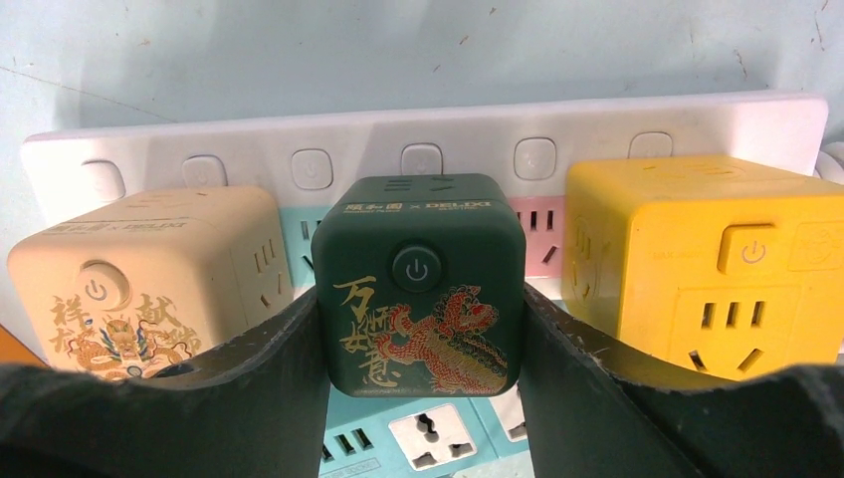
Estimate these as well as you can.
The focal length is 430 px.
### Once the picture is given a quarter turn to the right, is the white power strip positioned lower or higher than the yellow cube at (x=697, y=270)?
Higher.

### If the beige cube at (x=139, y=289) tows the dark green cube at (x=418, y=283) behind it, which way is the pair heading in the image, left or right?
Left.

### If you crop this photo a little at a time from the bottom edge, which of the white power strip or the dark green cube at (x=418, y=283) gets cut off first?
The dark green cube.

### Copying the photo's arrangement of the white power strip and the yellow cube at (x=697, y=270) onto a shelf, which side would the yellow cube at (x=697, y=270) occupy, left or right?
Right.

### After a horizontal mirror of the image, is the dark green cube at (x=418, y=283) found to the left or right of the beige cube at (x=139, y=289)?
Left.

